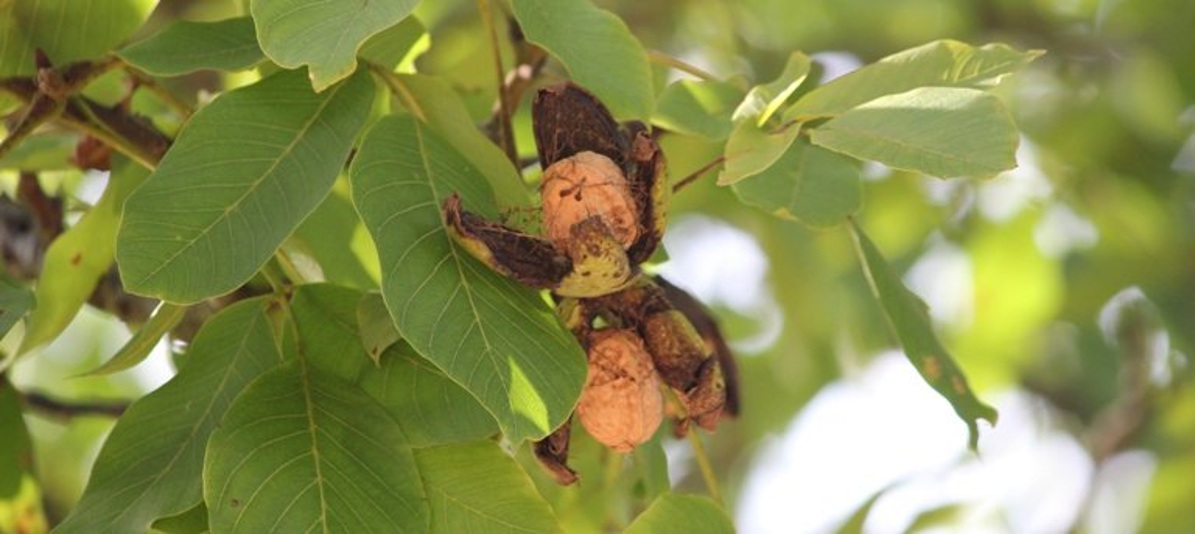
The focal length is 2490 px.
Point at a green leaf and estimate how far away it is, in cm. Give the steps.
Location: (459, 285)
Edges: (369, 133), (550, 432)
Apparent size = sqrt((550 - 369)^2 + (432 - 133)^2) = 350 px
Real size: about 10.3 cm
Depth = focal length * real size / apparent size = 2490 * 10.3 / 350 = 73.3 cm
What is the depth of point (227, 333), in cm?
79.0
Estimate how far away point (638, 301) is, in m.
0.789
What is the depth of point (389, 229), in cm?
73.2
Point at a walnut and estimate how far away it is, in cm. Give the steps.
Location: (620, 391)
Edges: (615, 329), (626, 452)
Apparent size = sqrt((626 - 615)^2 + (452 - 329)^2) = 123 px
Real size: about 3.9 cm
Depth = focal length * real size / apparent size = 2490 * 3.9 / 123 = 79.0 cm
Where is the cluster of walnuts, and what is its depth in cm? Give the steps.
Location: (609, 279)
Edges: (543, 89), (658, 425)
Apparent size = sqrt((658 - 543)^2 + (425 - 89)^2) = 355 px
Real size: about 11.0 cm
Depth = focal length * real size / apparent size = 2490 * 11.0 / 355 = 77.2 cm
